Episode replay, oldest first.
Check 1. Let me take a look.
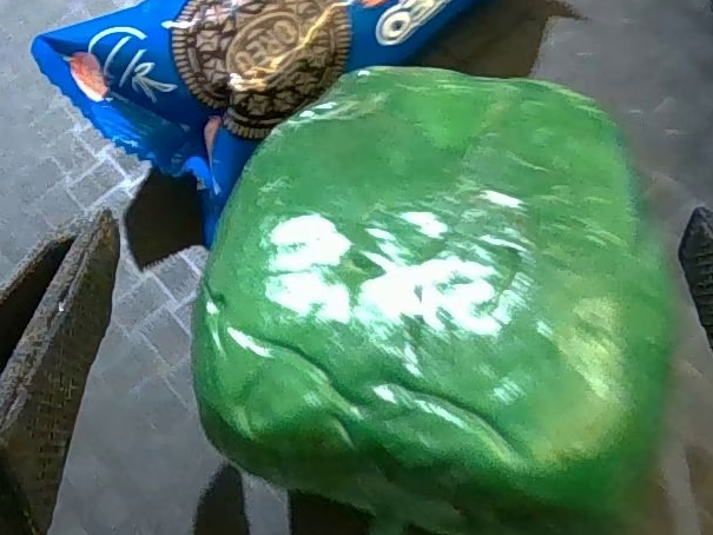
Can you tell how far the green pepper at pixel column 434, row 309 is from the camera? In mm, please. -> 104 mm.
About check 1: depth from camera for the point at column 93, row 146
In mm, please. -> 193 mm.
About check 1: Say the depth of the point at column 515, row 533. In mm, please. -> 106 mm.
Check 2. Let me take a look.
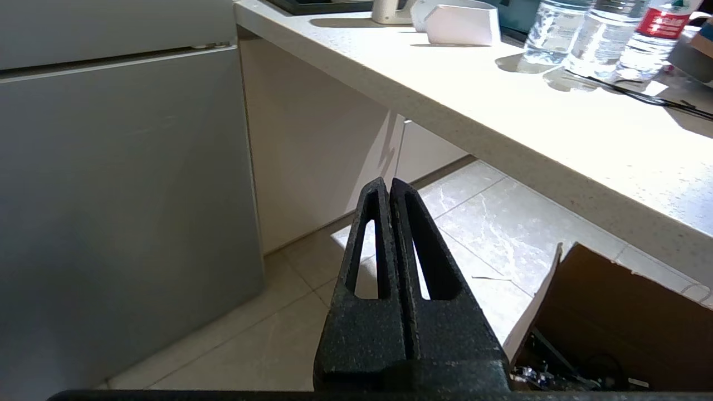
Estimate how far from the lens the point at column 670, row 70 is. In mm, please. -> 686 mm.
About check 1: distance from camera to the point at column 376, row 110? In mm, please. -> 125 mm.
